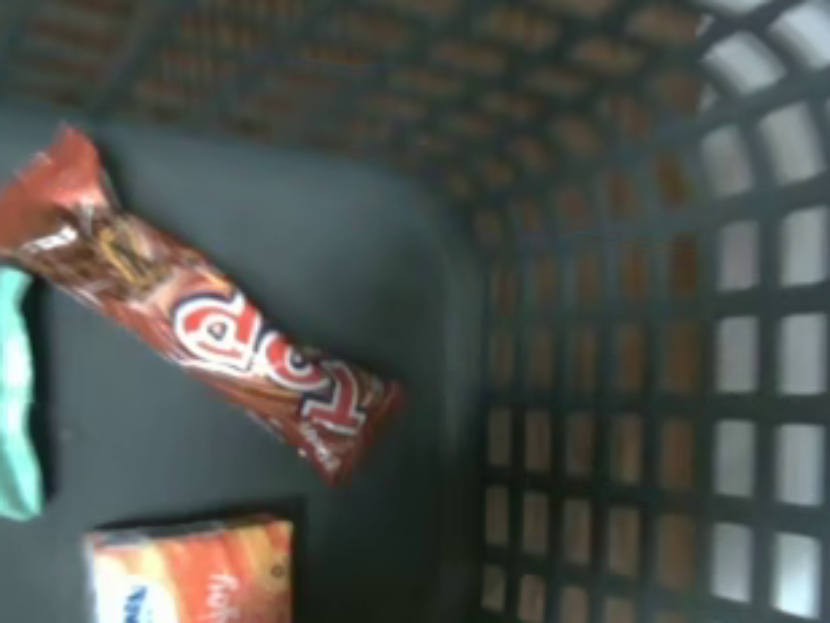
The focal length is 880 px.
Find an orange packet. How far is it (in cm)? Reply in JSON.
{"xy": [194, 589], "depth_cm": 31.1}
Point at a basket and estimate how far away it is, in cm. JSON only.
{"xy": [683, 159], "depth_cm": 28.9}
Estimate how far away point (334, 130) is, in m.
0.327
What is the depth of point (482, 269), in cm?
38.9
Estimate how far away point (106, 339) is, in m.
0.326
